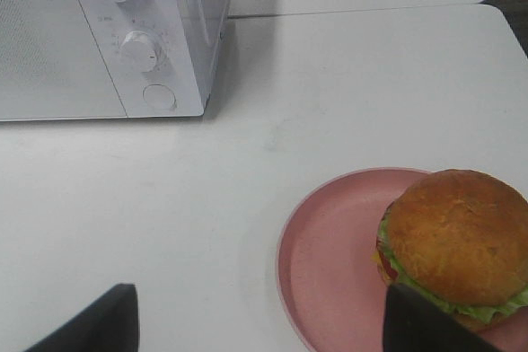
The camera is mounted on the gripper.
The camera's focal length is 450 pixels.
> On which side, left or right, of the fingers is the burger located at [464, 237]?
right
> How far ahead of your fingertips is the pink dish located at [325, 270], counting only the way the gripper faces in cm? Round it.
24
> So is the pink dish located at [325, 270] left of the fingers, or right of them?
right
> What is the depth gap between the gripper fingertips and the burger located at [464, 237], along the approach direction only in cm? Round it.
16
